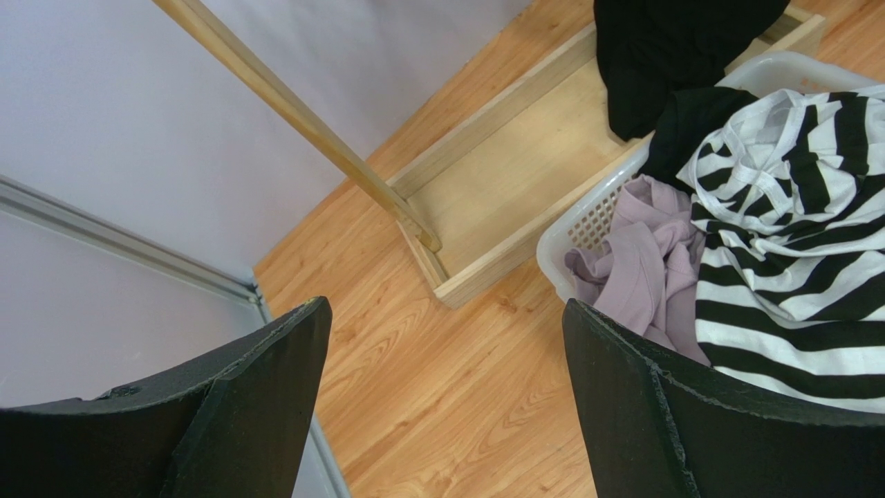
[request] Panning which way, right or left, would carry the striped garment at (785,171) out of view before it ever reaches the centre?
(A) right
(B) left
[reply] (B)
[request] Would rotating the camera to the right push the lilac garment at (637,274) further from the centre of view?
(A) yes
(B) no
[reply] (B)
